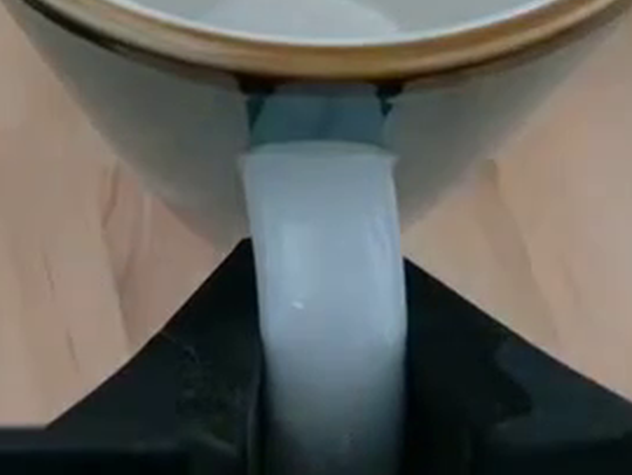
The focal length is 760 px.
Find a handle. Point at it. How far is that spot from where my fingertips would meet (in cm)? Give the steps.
Where the fingertips would meet: at (326, 264), depth ≈ 10.9 cm
Handle: at (321, 186), depth ≈ 7.8 cm
Forward = object depth - fingertip depth = 7.8 - 10.9 = -3.1 cm
Right of the fingertips ≈ -0.3 cm
Down from the fingertips ≈ -1.3 cm
Total distance = sqrt(forward^2 + right^2 + down^2) = sqrt((-3.1)^2 + (-0.3)^2 + (-1.3)^2) = 3.4 cm
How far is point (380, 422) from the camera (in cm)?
7.5
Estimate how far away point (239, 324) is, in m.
0.077
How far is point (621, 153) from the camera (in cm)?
35.5
